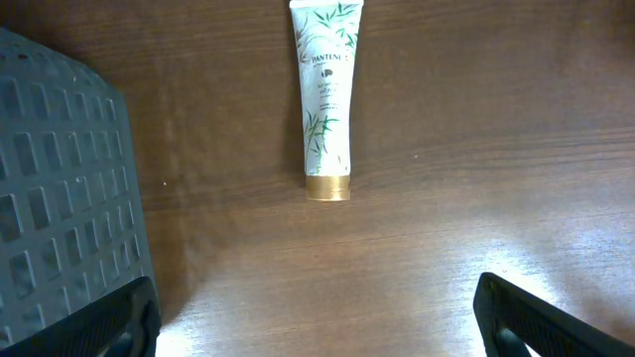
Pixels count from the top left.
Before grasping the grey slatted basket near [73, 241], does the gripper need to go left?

yes

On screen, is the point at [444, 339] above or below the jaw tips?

below

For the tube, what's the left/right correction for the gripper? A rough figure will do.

right: 0.01 metres

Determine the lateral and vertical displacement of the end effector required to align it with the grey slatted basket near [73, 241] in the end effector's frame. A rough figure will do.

left: 0.19 metres; down: 0.08 metres

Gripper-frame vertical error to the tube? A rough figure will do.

up: 0.07 metres

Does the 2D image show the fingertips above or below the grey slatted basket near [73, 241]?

below

